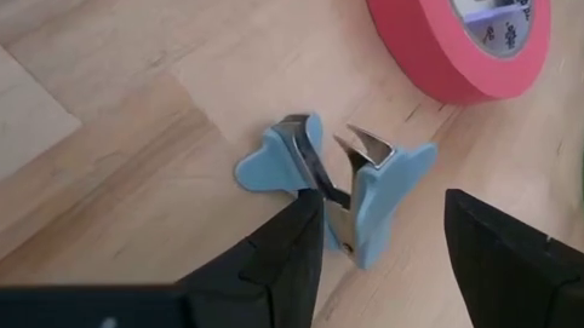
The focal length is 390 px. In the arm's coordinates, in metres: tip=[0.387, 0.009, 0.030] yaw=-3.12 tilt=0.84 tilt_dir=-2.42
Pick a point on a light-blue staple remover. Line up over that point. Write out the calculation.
Light-blue staple remover: at (366, 193)
Going straight down, the gripper lands at: (387, 209)
Gap right in the picture ≈ -0.013 m
Gap up in the picture ≈ 0.004 m
Picture right, in the arm's axes = (cos(yaw), sin(yaw)) = (cos(-3.12), sin(-3.12)) = (-1.000, -0.022)
Picture up, in the arm's axes = (-sin(yaw), cos(yaw)) = (0.022, -1.000)
Move = gap right · picture right + gap up · picture up = -0.013 · (-1.000, -0.022) + 0.004 · (0.022, -1.000) = (0.013, -0.004) m
Goal = tip + move = (0.387, 0.009) + (0.013, -0.004) = (0.400, 0.005) m
Length of the move = √(0.013² + (-0.004)²) = 0.014 m
Already lined up (within 0.02 m)? 0.014 < 0.02, so yes
